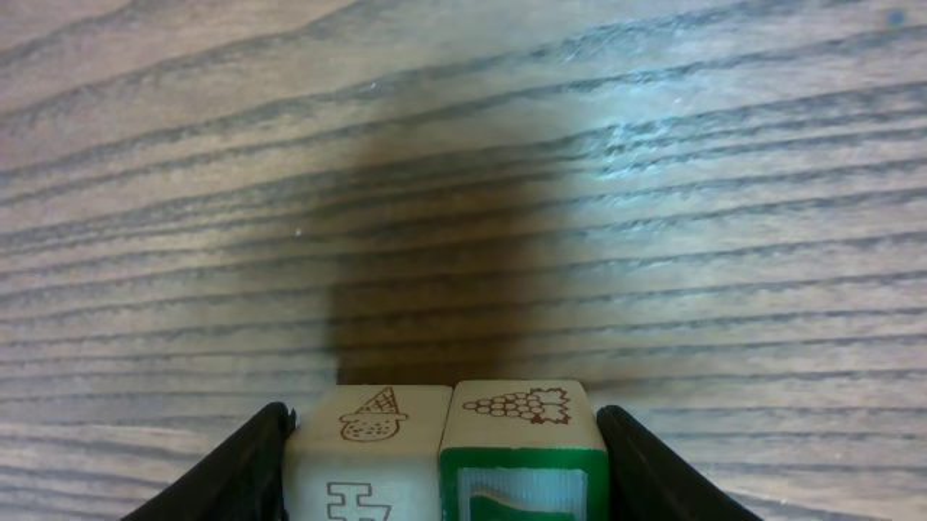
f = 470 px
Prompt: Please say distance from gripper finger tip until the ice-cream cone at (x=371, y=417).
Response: 0.7 inches

